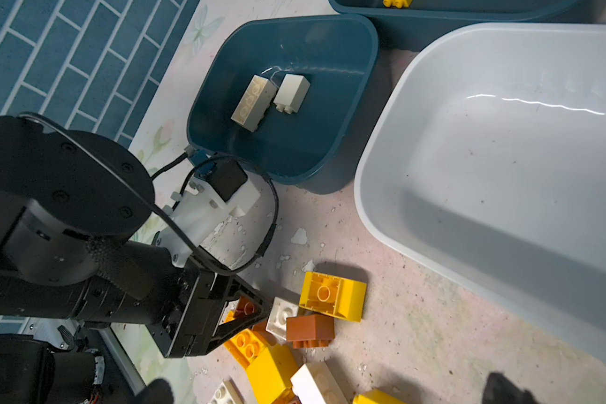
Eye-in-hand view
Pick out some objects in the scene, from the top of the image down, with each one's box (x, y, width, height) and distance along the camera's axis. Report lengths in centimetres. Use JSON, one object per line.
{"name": "dark teal plastic bin", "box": [187, 15, 204, 179], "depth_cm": 35.8}
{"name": "white toy brick", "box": [273, 74, 37, 40], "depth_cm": 38.5}
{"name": "white toy brick", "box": [231, 75, 46, 57], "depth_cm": 40.4}
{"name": "yellow toy brick", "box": [300, 272, 67, 50], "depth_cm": 27.1}
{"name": "brown toy brick", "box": [287, 313, 48, 36], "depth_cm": 26.6}

